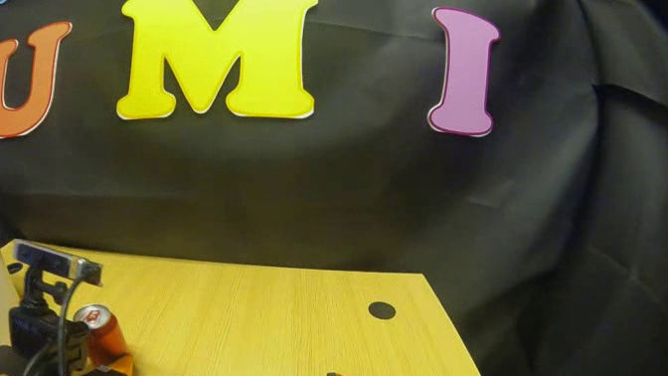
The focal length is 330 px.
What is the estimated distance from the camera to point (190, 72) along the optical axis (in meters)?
0.491

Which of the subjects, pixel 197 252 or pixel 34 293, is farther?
pixel 197 252

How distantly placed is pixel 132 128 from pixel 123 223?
0.782 feet

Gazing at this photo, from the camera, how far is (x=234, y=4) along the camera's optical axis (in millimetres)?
473

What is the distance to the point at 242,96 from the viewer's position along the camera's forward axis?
52.1 cm

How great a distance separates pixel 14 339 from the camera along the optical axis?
137 mm

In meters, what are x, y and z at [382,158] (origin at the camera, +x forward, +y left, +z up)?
(0.599, -0.092, 0.064)

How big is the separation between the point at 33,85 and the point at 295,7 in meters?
0.574

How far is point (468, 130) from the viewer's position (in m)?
0.597

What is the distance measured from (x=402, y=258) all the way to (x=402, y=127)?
32.8 cm

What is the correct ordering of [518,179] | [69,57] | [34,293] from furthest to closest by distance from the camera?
[518,179], [69,57], [34,293]

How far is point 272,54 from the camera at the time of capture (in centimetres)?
50.8

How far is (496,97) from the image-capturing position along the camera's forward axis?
1.926ft

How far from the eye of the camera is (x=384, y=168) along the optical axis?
0.608m

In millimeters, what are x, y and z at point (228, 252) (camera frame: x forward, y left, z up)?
(644, 226, -155)

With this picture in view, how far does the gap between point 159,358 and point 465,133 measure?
71.0 centimetres

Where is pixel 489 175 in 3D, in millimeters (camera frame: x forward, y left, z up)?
(643, -344, 44)

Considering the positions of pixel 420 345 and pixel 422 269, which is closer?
pixel 420 345

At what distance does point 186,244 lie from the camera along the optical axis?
24.31 inches

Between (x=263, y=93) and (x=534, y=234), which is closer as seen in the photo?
(x=263, y=93)

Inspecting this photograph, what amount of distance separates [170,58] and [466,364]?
2.649 feet

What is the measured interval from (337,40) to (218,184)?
0.378 m

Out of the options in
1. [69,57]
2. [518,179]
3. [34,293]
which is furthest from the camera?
[518,179]
